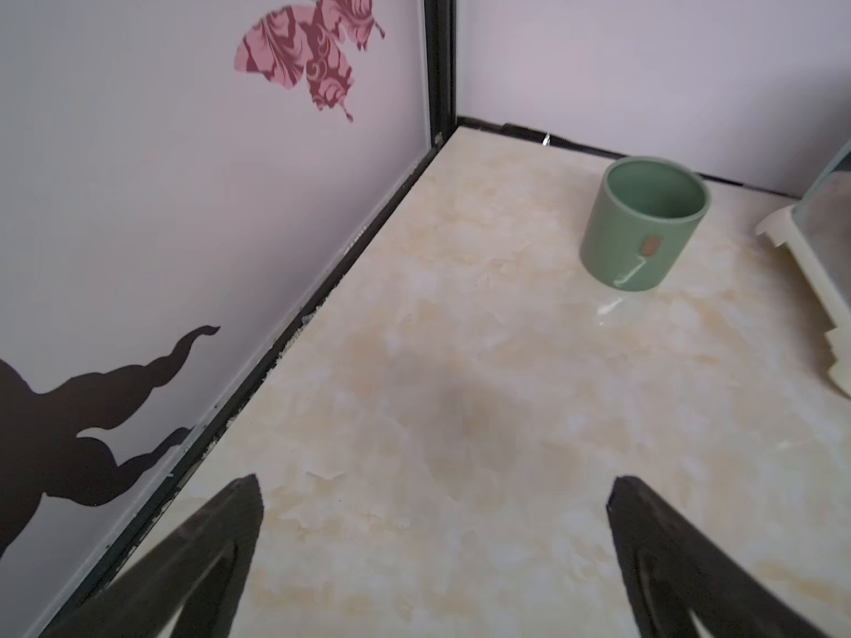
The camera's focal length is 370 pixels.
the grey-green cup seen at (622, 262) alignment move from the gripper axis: Right by 161 mm, down by 35 mm
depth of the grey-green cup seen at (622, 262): 314 mm
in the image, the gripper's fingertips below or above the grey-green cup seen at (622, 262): Below
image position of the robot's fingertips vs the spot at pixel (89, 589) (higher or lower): Higher
